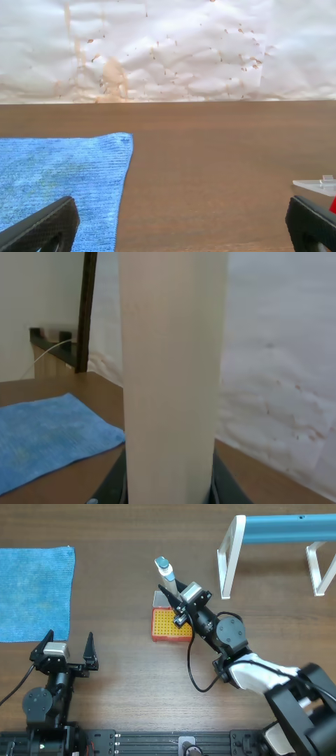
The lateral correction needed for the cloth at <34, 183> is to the left.
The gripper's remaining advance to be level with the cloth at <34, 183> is 0.184 metres.
